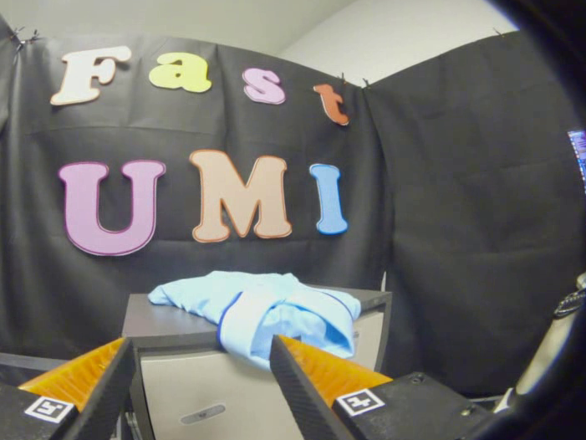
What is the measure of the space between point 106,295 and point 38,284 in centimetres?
21.0

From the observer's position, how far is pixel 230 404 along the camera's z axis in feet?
0.806

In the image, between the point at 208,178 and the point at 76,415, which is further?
the point at 208,178

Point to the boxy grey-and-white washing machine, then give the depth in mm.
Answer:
(220,419), 237 mm

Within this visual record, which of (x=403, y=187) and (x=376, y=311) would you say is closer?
(x=376, y=311)

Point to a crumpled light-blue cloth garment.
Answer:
(267, 310)

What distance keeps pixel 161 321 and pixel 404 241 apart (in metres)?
1.175

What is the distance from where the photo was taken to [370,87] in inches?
54.65

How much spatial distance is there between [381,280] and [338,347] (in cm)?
98.1

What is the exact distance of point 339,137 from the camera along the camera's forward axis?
1203 mm

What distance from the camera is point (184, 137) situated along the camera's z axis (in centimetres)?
77.0

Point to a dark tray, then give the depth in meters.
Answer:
(15, 369), 0.267 meters

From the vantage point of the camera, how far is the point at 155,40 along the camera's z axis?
2.598 feet

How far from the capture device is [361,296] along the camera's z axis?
384 mm

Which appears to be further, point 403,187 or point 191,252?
point 403,187

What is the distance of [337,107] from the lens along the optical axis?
1263 millimetres

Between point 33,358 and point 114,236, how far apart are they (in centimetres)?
45.1

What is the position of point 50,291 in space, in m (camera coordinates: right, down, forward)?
(-0.624, 0.225, 0.491)

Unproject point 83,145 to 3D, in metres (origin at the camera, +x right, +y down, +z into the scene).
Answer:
(-0.577, -0.261, 0.589)

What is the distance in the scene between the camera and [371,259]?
115.5 cm
